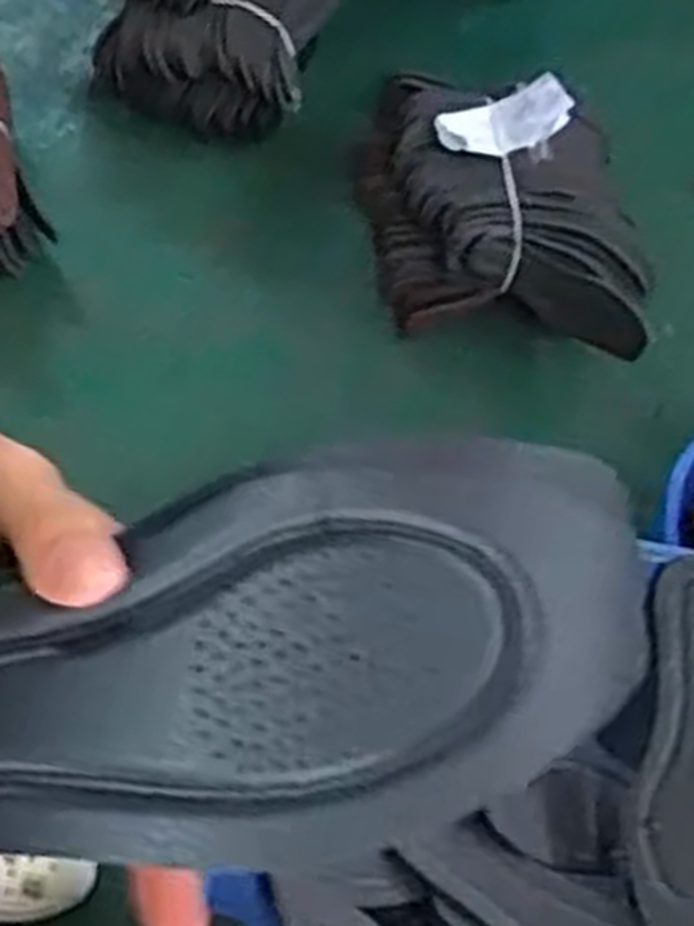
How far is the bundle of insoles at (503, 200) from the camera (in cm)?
137.5
